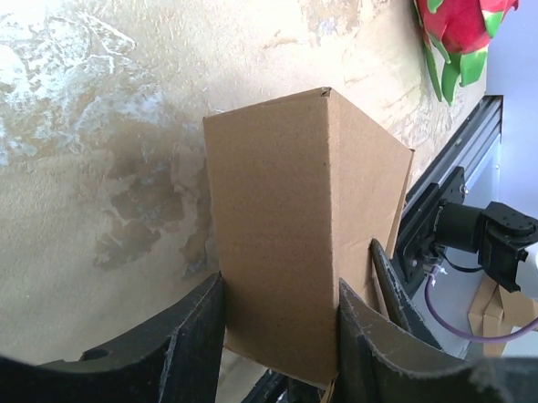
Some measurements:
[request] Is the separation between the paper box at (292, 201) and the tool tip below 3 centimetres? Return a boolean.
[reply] false
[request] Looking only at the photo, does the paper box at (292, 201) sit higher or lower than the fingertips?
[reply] higher
